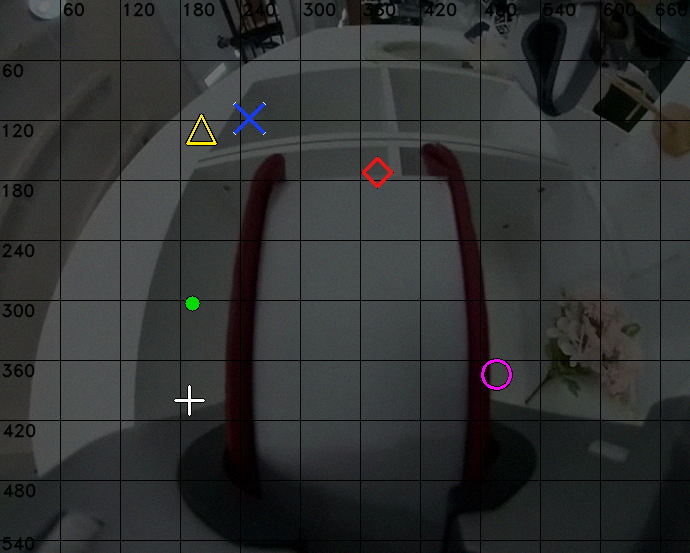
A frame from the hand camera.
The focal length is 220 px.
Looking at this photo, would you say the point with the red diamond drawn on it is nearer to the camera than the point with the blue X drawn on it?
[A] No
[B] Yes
[B] Yes
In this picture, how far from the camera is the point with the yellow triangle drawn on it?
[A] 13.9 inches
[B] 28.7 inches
[B] 28.7 inches
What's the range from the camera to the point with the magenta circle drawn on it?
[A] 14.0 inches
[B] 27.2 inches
[A] 14.0 inches
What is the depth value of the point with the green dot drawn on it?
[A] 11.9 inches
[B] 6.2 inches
[A] 11.9 inches
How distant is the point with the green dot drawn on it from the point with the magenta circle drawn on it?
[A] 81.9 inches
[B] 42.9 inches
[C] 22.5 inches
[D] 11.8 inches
[C] 22.5 inches
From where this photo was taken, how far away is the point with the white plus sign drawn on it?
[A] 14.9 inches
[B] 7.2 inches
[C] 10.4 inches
[C] 10.4 inches
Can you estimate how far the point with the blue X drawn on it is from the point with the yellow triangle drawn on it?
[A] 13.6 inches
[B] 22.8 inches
[B] 22.8 inches
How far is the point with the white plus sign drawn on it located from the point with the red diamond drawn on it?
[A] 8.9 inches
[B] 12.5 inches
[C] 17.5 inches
[C] 17.5 inches
